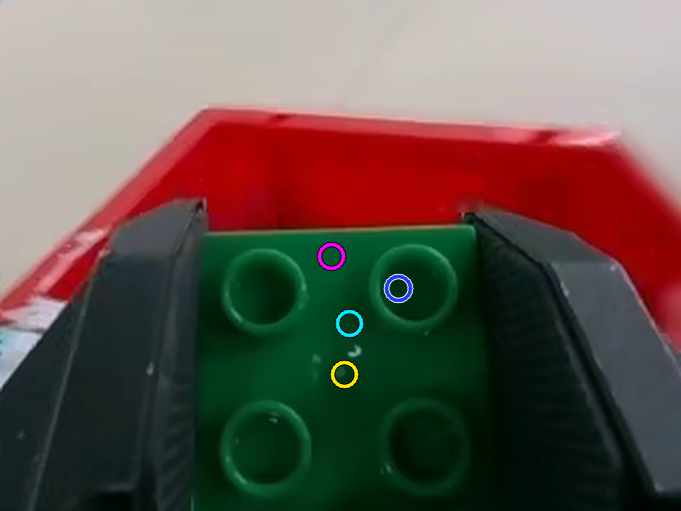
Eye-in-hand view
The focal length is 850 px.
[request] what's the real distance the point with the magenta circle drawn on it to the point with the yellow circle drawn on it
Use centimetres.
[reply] 1.2 cm
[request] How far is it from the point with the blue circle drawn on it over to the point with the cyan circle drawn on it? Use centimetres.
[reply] 0.6 cm
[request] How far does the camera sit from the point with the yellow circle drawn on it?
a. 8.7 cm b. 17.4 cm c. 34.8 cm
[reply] a
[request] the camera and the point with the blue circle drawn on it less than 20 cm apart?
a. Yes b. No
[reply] a
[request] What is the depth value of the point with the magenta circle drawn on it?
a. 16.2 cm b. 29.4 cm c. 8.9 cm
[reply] c
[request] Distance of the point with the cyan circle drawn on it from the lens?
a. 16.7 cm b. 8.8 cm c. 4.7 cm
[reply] b
